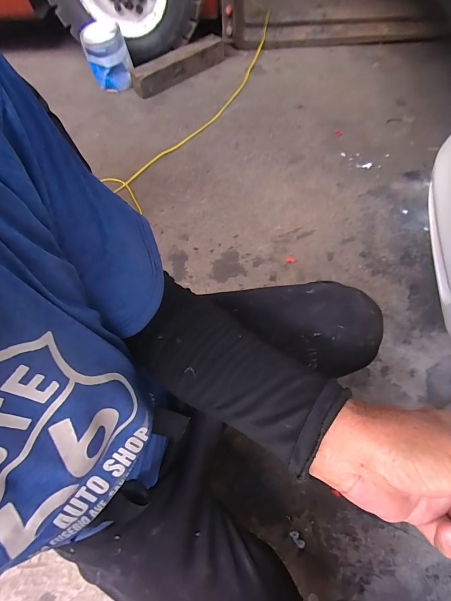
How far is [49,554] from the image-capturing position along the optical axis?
25.19 inches

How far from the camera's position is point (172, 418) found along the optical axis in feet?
1.309

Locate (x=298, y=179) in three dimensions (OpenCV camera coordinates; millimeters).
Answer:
(249, -413, 1092)

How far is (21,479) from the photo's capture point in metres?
0.196

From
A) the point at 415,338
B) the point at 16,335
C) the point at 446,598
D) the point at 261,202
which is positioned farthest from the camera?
the point at 261,202

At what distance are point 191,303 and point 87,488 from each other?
19.3 centimetres

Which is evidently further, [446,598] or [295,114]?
[295,114]

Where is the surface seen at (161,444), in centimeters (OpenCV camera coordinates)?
(-8.1, 18.3, 40.7)

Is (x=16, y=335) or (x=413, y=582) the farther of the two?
(x=413, y=582)

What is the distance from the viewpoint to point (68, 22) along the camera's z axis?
136.0 centimetres

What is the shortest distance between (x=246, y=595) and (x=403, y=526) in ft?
1.267

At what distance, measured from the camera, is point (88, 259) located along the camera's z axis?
0.218 m

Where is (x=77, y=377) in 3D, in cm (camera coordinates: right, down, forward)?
(-9.4, 4.9, 20.4)

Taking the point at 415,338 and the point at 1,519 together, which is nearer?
the point at 1,519

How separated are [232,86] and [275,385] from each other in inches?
61.43

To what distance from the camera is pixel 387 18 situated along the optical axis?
5.116 feet

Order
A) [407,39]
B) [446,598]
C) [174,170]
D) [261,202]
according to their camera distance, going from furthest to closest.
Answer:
1. [407,39]
2. [174,170]
3. [261,202]
4. [446,598]

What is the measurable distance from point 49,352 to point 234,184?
3.236 feet

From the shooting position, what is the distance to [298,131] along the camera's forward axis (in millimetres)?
1181

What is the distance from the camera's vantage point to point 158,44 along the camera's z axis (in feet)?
4.443

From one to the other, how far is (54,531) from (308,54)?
5.953 ft

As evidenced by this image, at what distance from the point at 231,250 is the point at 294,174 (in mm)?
402

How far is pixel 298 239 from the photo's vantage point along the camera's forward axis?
0.969m
